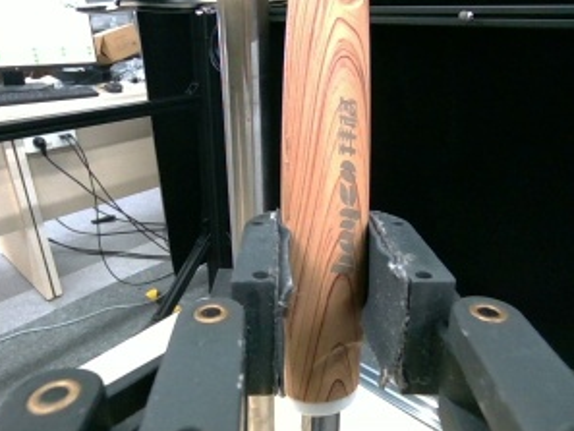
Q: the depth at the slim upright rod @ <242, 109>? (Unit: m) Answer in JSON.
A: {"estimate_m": 0.169}
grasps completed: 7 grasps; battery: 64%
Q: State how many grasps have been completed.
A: 7 grasps
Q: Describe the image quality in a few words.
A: Slightly soft and low resolution.
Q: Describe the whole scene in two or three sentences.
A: A dark gripper with padded jaws clasps an upright wood-grain handle with dark lettering on it. Behind it are a metal post, a dark frame and a large black backdrop. On the left, a desk holds a keyboard and a cardboard box, with black cables trailing down to a grey floor.
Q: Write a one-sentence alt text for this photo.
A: A robot gripper holds a wood-grain handle upright in front of a dark backdrop, with a desk off to the left.
